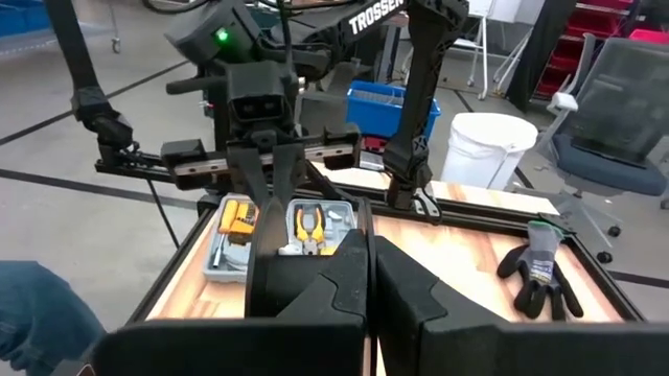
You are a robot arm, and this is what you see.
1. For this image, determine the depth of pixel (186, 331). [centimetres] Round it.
The depth is 3cm.
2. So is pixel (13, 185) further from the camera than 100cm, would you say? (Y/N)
Y.
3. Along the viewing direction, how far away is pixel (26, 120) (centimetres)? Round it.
Pixel (26, 120) sits about 231cm away.
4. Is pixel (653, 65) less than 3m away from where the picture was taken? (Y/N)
Y.
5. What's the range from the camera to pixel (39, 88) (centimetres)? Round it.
It's about 277cm away.
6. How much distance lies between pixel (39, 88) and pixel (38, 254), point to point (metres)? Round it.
Just about 2.14m.
